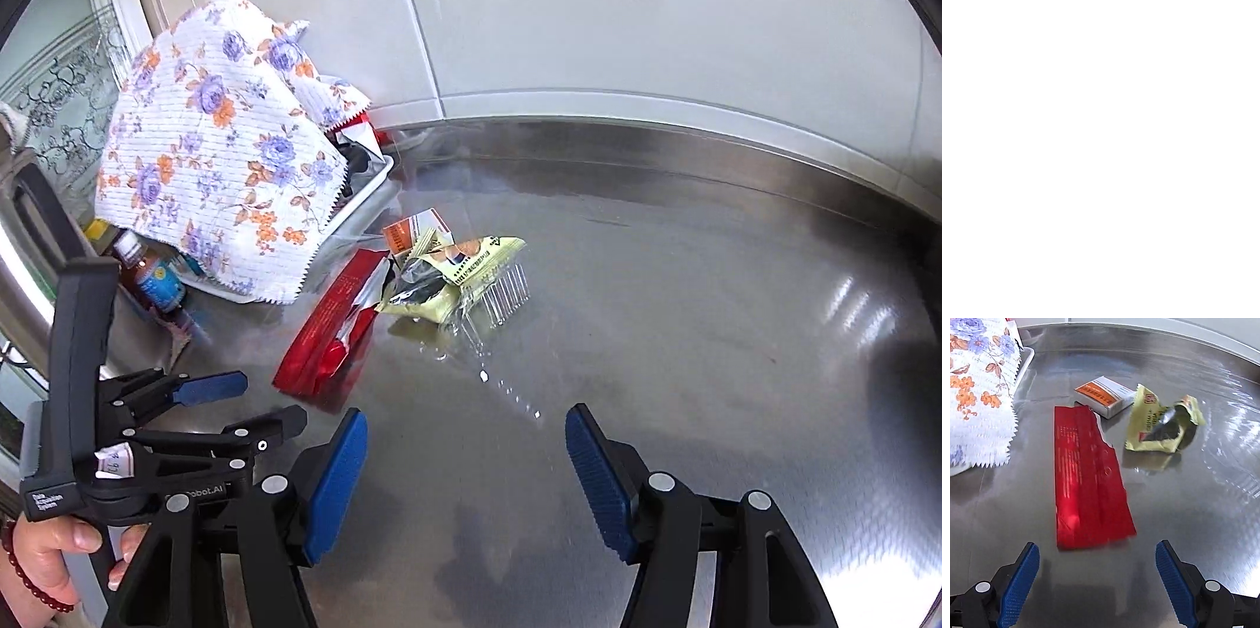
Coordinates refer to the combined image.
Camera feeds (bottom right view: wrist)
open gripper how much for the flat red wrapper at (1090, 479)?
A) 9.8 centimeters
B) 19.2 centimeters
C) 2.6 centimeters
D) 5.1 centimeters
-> D
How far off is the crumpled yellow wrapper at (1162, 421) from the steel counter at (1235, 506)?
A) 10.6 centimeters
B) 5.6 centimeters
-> A
